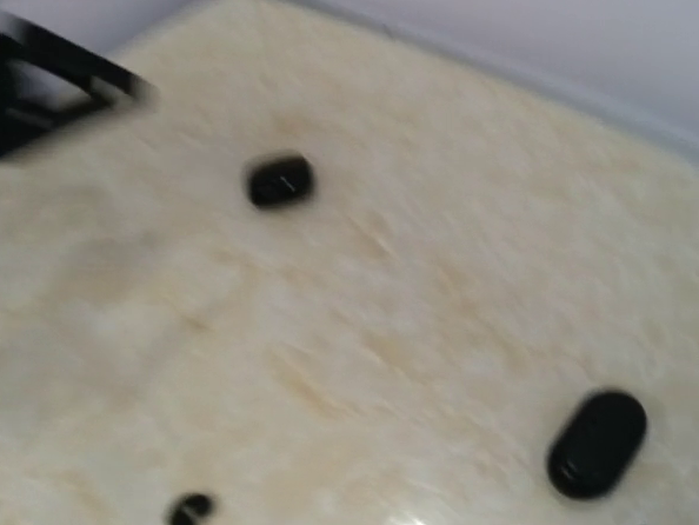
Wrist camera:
[INFO] depth order the spot at (194, 48) vs the spot at (697, 37) - farther: The spot at (194, 48)
[INFO] camera-to-spot at (28, 121) distance: 25.0 centimeters
[INFO] the spot at (621, 28)–the spot at (195, 471) distance: 45.7 centimeters
[INFO] range the spot at (105, 452) to the spot at (28, 121): 20.5 centimeters
[INFO] camera range to the spot at (646, 147): 44.9 centimeters
